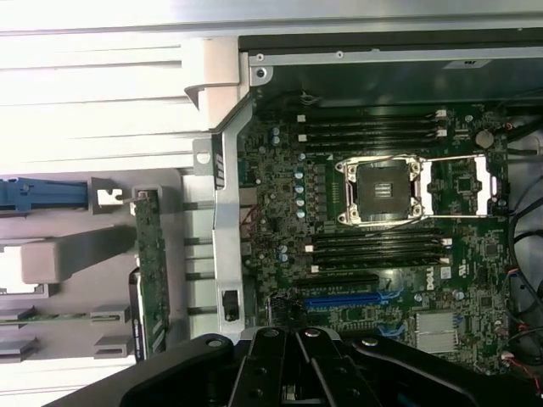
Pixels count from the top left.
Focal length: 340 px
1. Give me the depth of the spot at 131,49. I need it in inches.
14.5 in
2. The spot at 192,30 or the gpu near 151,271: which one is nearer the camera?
the gpu near 151,271
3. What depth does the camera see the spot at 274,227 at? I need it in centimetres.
35.3 cm
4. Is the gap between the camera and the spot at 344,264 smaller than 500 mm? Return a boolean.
true
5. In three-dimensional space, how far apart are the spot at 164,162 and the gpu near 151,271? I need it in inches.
4.9 in
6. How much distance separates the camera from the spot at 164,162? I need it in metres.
0.373 m
